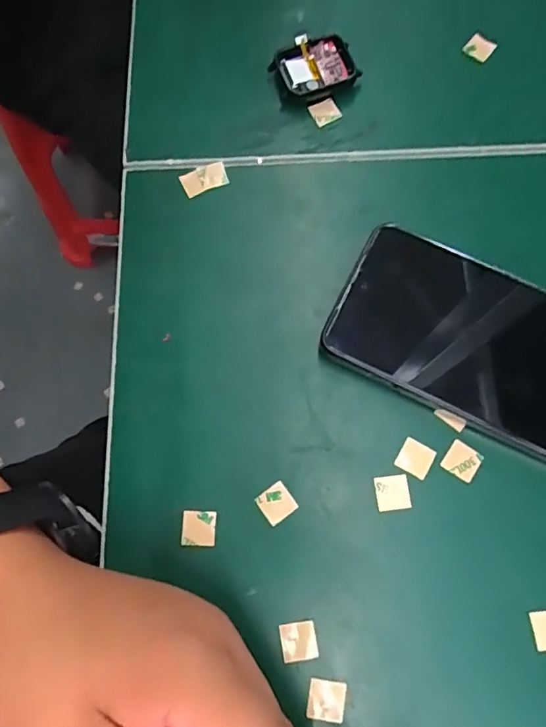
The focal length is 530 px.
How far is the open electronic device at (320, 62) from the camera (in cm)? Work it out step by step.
Edge pixels: (268, 71), (361, 71)
Actual span ≈ 5.5 cm
Span in the image = 361 - 268 = 93 px
Depth = focal length × actual span / span in the image = 530 × 5.5 / 93 = 31.3 cm
